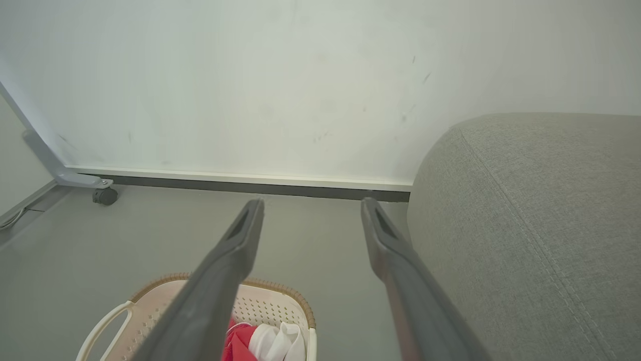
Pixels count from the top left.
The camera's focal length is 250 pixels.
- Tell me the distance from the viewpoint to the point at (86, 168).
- 76.7 cm
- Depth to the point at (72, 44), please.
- 52.8 cm
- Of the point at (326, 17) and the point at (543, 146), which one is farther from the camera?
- The point at (326, 17)
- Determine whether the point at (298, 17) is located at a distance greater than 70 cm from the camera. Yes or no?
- No
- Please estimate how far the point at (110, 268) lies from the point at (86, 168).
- 43.5 cm
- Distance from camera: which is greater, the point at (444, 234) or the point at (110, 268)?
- The point at (110, 268)
